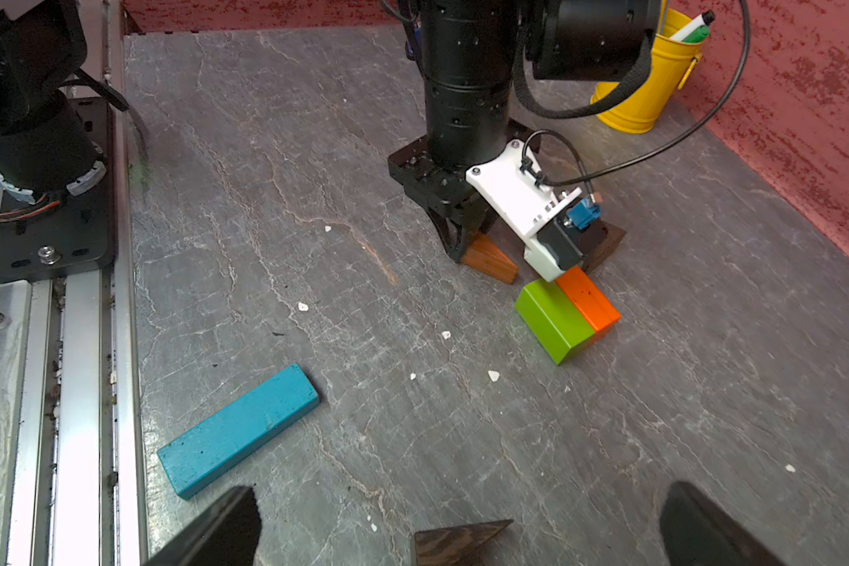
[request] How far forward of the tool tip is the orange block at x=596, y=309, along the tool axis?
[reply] 236 millimetres
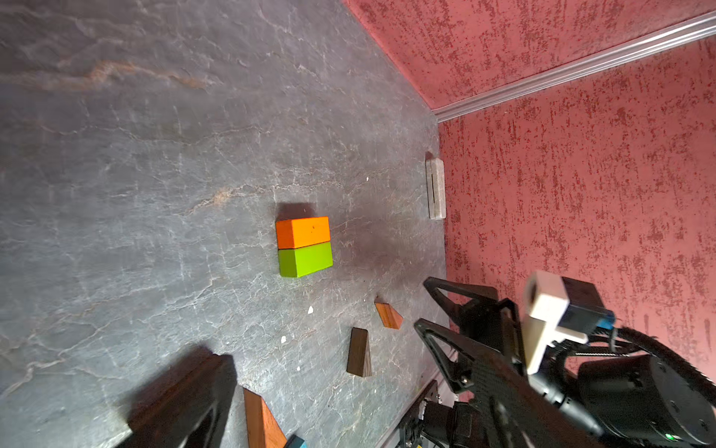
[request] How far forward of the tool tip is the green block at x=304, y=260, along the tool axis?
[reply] 174 millimetres
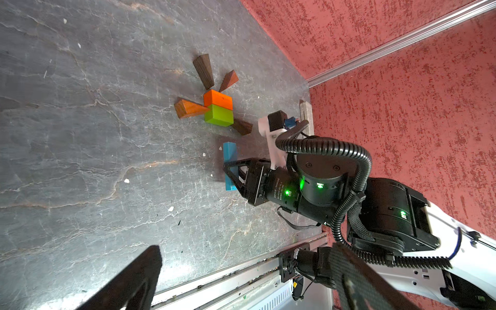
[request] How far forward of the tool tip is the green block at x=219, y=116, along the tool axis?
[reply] 304 millimetres
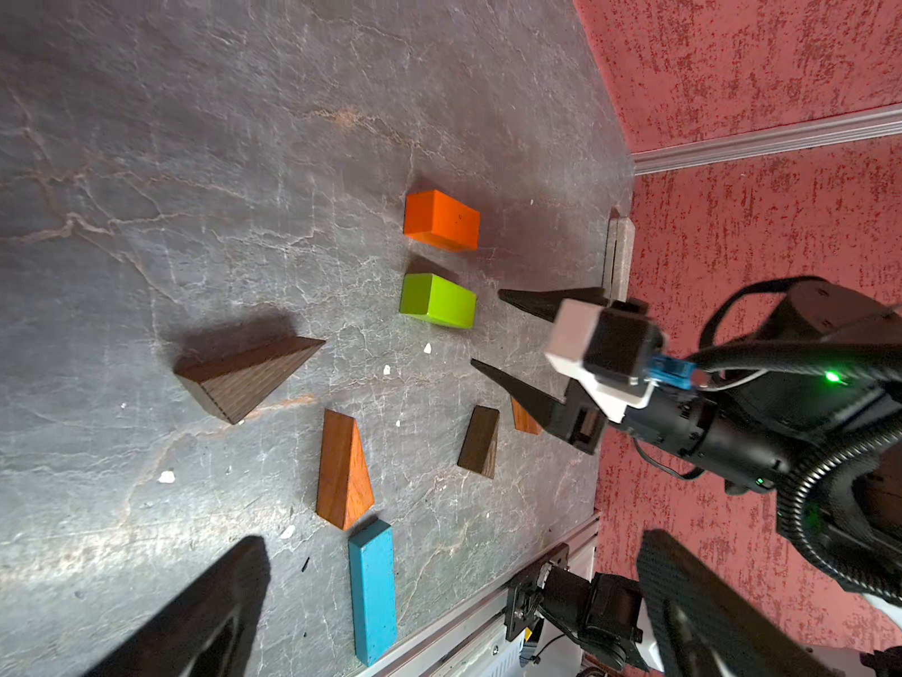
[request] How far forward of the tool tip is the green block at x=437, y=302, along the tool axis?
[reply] 203 millimetres
